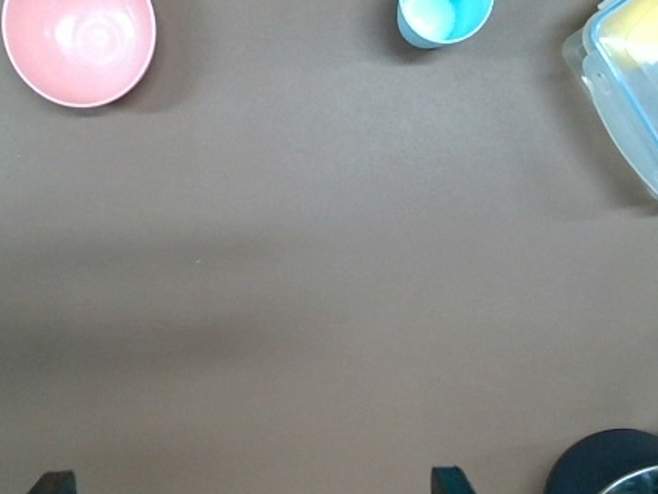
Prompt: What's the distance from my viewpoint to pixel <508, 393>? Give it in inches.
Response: 24.6 in

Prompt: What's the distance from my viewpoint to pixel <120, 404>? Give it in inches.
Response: 24.1 in

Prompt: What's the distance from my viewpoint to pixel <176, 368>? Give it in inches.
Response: 24.0 in

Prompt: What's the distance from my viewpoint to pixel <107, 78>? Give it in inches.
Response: 21.7 in

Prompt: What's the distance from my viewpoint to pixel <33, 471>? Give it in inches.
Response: 24.5 in

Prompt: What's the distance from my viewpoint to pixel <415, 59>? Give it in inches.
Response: 22.5 in

